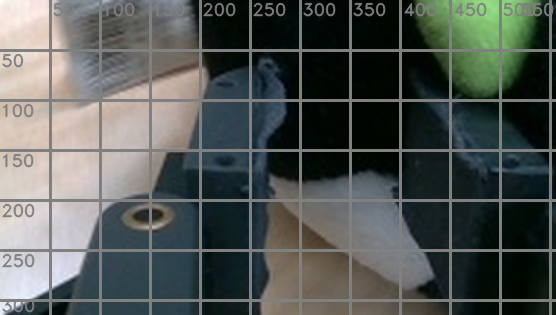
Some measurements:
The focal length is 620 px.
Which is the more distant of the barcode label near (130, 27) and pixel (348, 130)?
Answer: The more distant is the barcode label near (130, 27).
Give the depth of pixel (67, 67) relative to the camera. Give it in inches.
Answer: 6.8 inches.
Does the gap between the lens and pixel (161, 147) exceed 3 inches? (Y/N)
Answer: Y
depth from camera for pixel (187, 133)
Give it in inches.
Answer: Around 6.8 inches.
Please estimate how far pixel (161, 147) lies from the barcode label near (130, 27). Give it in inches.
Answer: Looks like 1.3 inches.
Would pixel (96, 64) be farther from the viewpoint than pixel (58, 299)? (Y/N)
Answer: Y
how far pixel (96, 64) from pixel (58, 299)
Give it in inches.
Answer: Straight line: 4.3 inches.
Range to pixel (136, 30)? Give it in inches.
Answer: Close to 6.7 inches.
